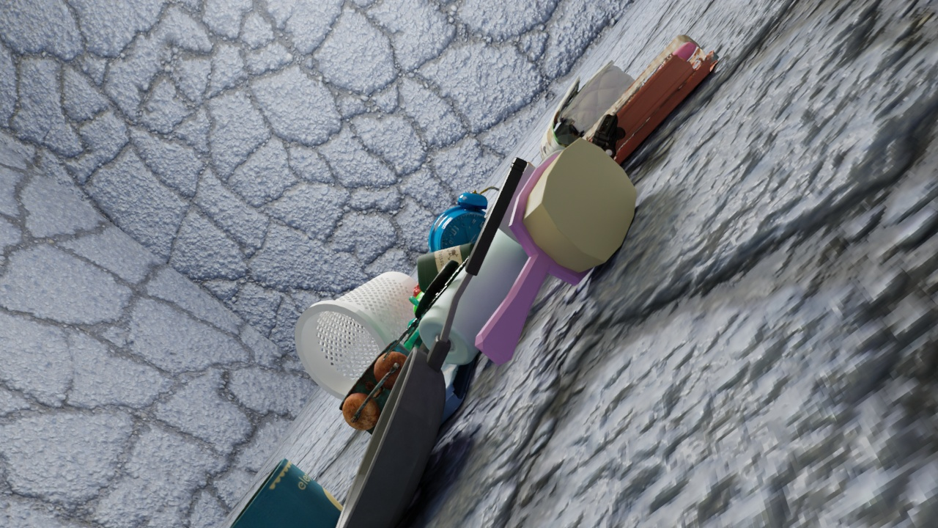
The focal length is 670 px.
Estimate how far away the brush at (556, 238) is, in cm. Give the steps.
Edges: (633, 185), (476, 346)
Physical size parallel to the image plane: about 18.0 cm
Apparent size = sqrt((633 - 476)^2 + (346 - 185)^2) = 225 px
Distance = focal length * physical size / apparent size = 670 * 18.0 / 225 = 53.6 cm
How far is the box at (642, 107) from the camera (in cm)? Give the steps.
Edges: (714, 52), (613, 158)
Physical size parallel to the image plane: about 15.7 cm
Apparent size = sqrt((714 - 613)^2 + (158 - 52)^2) = 146 px
Distance = focal length * physical size / apparent size = 670 * 15.7 / 146 = 72.0 cm
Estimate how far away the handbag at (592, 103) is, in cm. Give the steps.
Edges: (619, 67), (541, 156)
Physical size parallel to the image plane: about 16.9 cm
Apparent size = sqrt((619 - 541)^2 + (156 - 67)^2) = 118 px
Distance = focal length * physical size / apparent size = 670 * 16.9 / 118 = 96.0 cm
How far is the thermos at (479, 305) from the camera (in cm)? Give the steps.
Edges: (516, 242), (429, 349)
Physical size parallel to the image plane: about 14.9 cm
Apparent size = sqrt((516 - 429)^2 + (349 - 242)^2) = 138 px
Distance = focal length * physical size / apparent size = 670 * 14.9 / 138 = 72.3 cm
